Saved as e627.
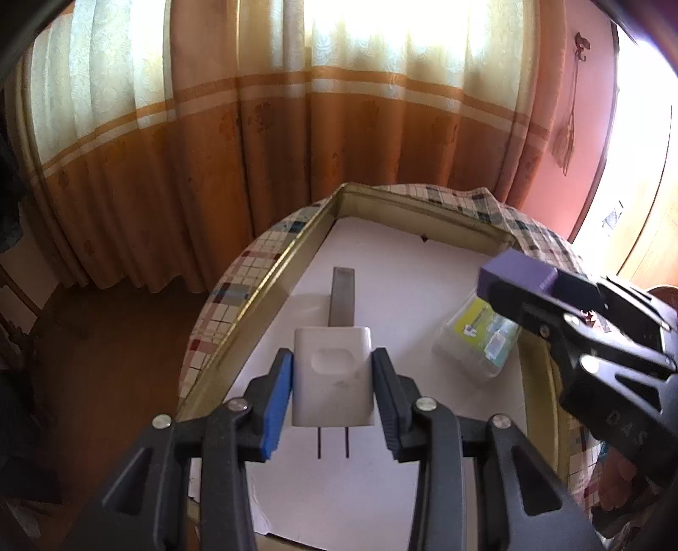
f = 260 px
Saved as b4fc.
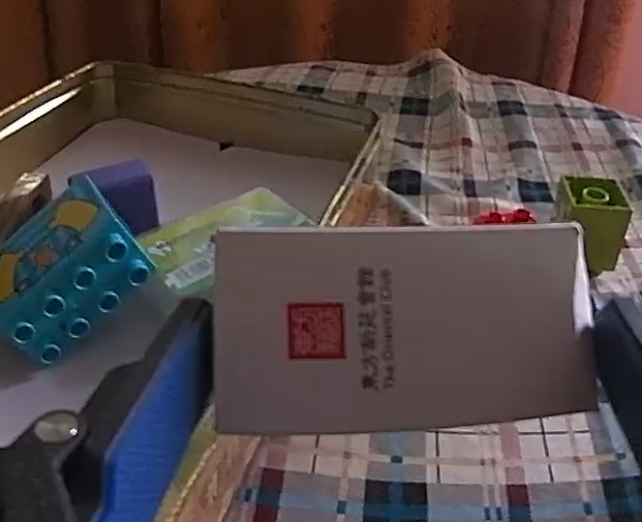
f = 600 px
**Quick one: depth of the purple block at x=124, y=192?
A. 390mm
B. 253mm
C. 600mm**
B

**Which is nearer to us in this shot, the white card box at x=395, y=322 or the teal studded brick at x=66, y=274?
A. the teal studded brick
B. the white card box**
B

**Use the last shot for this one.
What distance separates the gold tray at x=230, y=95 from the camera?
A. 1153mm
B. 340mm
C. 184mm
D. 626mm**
B

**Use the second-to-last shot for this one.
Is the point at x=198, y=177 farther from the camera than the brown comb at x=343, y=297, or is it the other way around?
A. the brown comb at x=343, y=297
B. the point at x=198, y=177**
B

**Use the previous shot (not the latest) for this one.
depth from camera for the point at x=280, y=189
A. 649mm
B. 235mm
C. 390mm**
A

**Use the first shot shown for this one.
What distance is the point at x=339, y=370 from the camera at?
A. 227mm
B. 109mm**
B

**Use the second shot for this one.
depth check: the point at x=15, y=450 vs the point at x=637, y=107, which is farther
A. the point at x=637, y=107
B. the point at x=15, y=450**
A

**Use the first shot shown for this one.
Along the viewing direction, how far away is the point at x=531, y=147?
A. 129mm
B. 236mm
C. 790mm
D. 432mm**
D

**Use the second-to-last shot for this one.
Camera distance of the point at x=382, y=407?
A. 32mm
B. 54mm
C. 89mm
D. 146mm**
C

